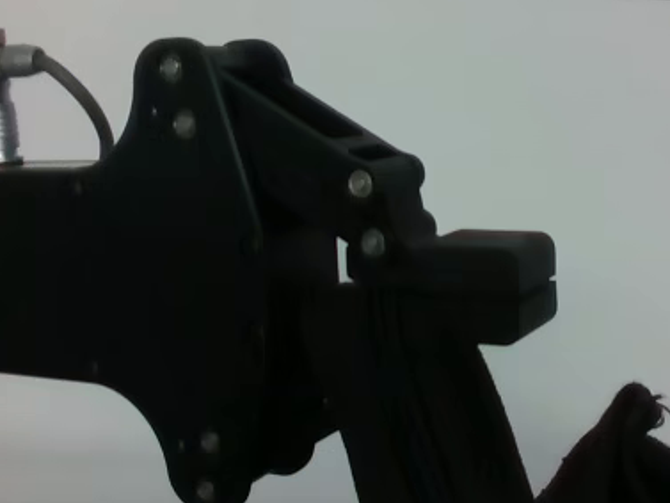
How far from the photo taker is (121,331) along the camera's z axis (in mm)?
202

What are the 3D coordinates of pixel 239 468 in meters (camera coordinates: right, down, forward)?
(-0.017, 0.038, 0.191)

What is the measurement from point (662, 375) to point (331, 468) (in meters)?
0.15

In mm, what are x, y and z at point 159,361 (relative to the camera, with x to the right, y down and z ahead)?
(-32, 20, 198)

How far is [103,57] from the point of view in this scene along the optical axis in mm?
573

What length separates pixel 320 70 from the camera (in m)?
0.58

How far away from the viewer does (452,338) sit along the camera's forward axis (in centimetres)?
16.8

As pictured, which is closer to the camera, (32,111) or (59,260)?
(59,260)

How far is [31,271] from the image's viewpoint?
0.21 m

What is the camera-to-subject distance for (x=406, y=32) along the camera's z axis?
24.20 inches

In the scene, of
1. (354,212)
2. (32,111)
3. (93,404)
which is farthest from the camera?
(32,111)

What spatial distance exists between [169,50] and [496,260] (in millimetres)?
68

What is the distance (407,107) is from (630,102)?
127 mm

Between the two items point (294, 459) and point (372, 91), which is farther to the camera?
point (372, 91)

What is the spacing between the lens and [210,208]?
7.39 inches

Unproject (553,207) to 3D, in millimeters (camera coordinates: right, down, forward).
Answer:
(108, -22, 528)

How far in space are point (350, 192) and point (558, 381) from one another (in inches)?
11.96

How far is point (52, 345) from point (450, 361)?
8.3 cm

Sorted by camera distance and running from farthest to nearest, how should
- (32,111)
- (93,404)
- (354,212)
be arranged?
(32,111) > (93,404) > (354,212)

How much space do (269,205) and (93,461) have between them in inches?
10.02

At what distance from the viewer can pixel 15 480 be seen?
15.87 inches

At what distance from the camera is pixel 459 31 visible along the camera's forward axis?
2.038 feet

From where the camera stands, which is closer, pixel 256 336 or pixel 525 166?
pixel 256 336
